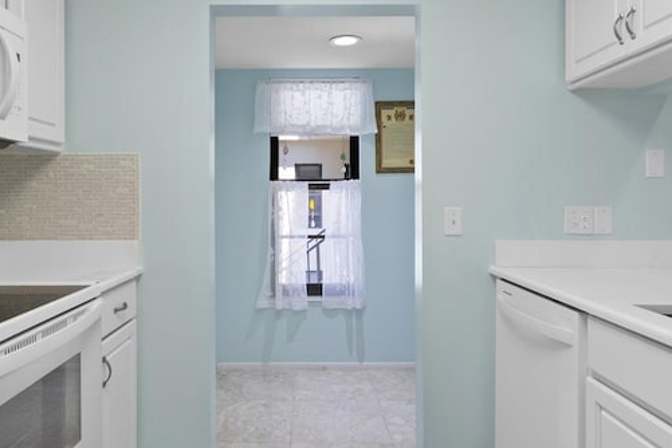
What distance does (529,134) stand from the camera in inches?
87.2

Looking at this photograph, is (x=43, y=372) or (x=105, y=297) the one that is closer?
(x=43, y=372)

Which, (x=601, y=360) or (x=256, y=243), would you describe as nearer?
(x=601, y=360)

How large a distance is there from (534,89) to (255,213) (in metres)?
2.28

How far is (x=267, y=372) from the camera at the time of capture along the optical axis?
152 inches

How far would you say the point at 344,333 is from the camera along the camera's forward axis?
400cm

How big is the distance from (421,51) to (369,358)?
2.49 metres

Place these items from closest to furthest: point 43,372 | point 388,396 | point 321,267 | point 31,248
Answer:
point 43,372
point 31,248
point 388,396
point 321,267

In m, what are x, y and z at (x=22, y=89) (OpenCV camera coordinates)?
(-0.96, -0.41, 1.61)

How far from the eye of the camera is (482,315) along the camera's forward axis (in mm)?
2231

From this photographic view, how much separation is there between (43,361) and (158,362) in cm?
91

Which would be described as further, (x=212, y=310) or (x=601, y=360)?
(x=212, y=310)

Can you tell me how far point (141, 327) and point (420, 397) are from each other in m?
1.19

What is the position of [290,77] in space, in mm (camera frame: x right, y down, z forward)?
(-335, -1073, 3919)

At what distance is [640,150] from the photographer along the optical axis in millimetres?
2206

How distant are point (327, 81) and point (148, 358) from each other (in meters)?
2.43

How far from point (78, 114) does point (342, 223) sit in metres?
2.16

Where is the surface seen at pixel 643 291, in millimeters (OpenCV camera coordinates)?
(881, 194, 1584)

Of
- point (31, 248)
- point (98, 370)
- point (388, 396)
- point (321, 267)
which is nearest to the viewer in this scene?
point (98, 370)

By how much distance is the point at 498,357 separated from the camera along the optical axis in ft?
7.16

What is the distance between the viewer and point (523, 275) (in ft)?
6.43

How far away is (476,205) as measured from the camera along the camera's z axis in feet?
7.28

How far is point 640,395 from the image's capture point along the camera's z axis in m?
1.23
